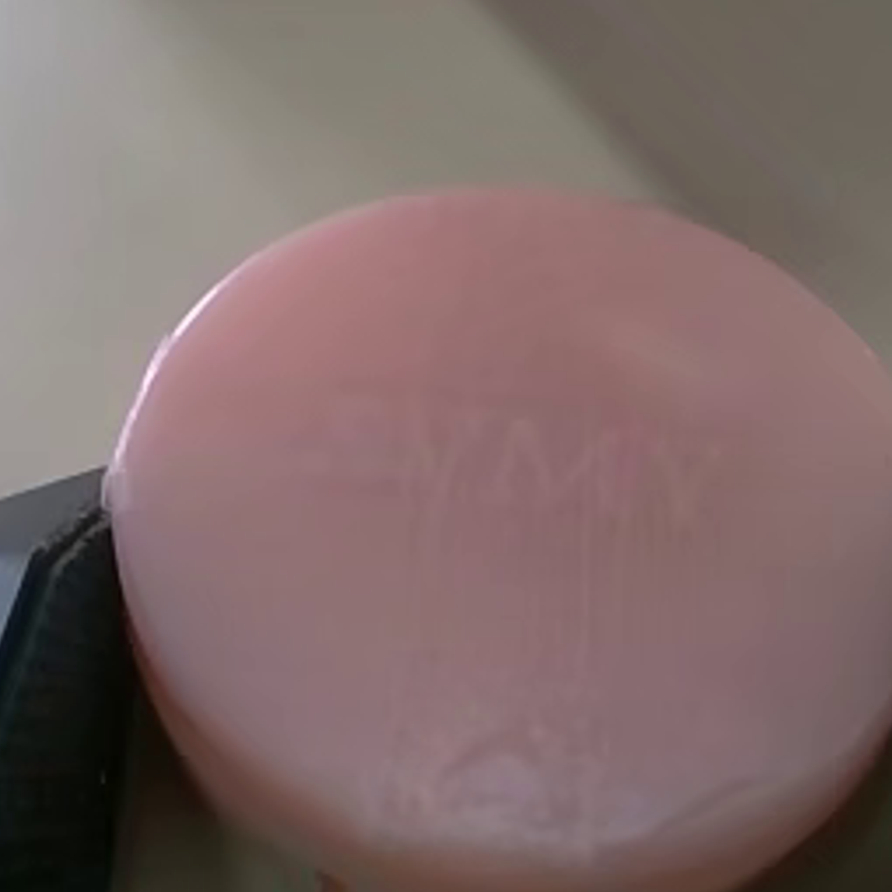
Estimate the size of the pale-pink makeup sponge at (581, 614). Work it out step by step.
Real size ≈ 5.3 cm
Edge pixels: (239, 272), (803, 836)
Size in the image = √((803 − 239)² + (836 − 272)²) = 798 px
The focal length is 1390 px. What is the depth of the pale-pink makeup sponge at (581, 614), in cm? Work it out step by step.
Distance from the camera = focal length × real size / size in the image = 1390 × 5.3 / 798 = 9.2 cm
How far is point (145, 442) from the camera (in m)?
0.094
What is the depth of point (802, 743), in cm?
8.0
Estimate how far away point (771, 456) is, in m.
0.090
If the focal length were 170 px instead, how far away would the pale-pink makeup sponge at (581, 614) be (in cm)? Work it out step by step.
Distance from the camera = focal length × real size / size in the image = 170 × 5.3 / 798 = 1.1 cm
